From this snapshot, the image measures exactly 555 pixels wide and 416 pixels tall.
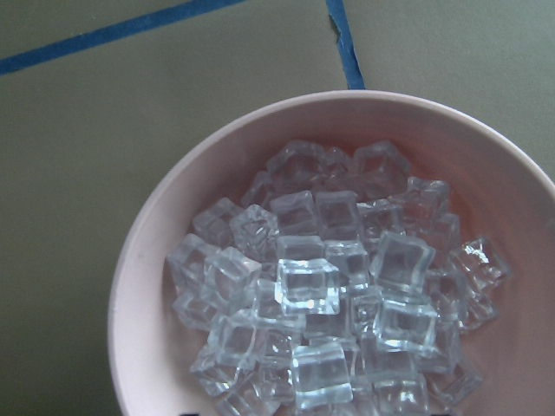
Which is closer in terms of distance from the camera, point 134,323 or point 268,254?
point 134,323

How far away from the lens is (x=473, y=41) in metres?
0.252

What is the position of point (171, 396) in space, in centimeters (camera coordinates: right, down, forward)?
(-5.3, 9.4, 19.8)

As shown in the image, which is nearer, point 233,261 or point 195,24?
point 233,261

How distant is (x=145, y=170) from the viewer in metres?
0.265

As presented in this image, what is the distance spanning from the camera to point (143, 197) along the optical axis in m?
0.265

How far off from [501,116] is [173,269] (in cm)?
22.0

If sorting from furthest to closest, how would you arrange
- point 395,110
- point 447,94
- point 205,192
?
point 447,94 → point 205,192 → point 395,110

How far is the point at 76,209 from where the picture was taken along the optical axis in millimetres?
268

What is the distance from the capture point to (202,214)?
21.3cm

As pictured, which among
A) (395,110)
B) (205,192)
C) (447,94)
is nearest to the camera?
(395,110)

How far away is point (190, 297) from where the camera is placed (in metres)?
0.209

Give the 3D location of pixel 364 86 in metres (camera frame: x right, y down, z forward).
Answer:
(0.055, -0.077, 0.256)

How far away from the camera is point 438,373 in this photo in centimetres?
21.2

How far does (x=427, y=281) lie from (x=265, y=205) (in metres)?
0.091

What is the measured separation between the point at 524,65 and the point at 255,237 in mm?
202

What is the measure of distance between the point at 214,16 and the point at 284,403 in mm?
238

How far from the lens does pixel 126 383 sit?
172 mm

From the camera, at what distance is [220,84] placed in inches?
10.24

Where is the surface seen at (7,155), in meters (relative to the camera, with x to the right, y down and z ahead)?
(-0.182, -0.034, 0.269)

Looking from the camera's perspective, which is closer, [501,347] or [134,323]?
[134,323]

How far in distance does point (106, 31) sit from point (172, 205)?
15.5 centimetres

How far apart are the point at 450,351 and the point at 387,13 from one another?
8.01 inches
